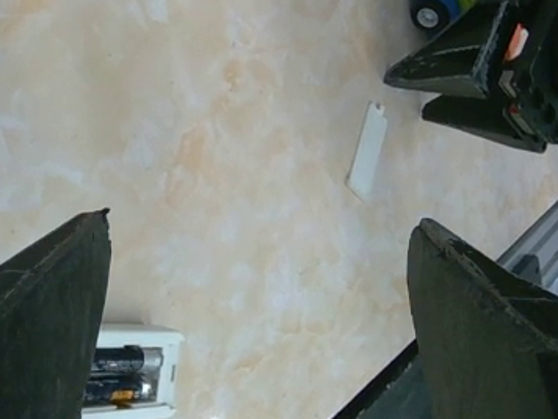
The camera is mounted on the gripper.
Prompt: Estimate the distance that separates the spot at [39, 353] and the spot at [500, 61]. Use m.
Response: 0.352 metres

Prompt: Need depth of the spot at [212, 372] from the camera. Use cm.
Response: 33.0 centimetres

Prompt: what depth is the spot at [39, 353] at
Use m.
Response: 0.105 metres

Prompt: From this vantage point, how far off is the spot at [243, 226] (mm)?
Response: 345 millimetres

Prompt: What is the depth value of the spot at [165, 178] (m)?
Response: 0.302 metres

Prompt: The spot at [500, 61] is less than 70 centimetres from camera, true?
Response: yep

